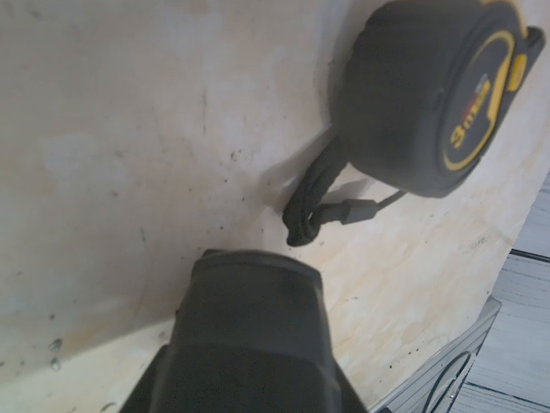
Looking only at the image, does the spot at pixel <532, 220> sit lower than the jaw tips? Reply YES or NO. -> NO.
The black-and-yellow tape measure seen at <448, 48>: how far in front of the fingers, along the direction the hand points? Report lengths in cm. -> 1.6
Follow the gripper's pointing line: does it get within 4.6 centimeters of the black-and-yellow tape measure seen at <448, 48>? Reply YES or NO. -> NO.
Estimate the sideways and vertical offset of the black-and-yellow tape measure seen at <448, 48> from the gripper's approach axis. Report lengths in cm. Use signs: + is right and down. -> [5.0, -8.3]
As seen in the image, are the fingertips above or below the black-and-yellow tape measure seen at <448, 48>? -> Below.
